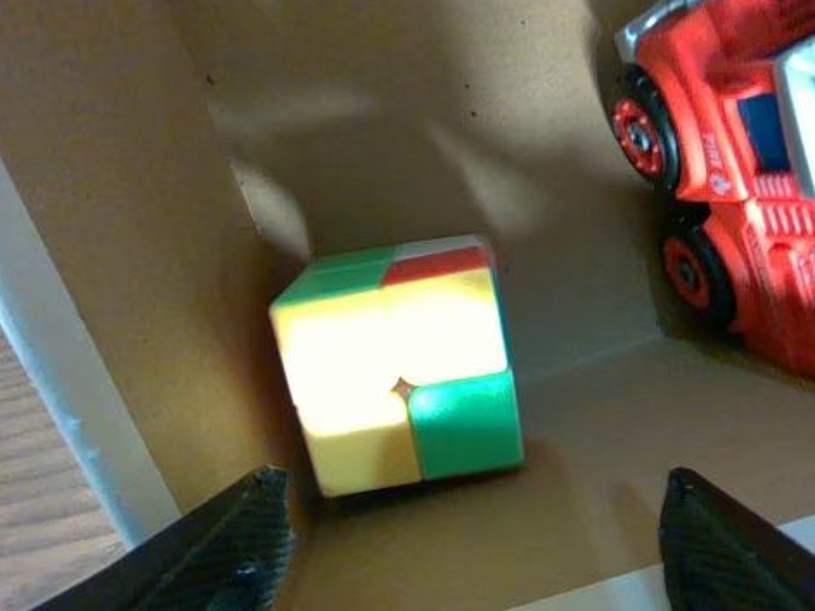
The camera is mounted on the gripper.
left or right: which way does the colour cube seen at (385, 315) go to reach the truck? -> Right
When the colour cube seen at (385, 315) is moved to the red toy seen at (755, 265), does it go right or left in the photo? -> Right
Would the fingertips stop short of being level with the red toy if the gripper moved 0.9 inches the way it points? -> Yes
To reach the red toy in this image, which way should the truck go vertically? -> Down
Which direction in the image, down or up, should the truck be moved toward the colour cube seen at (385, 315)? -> Down
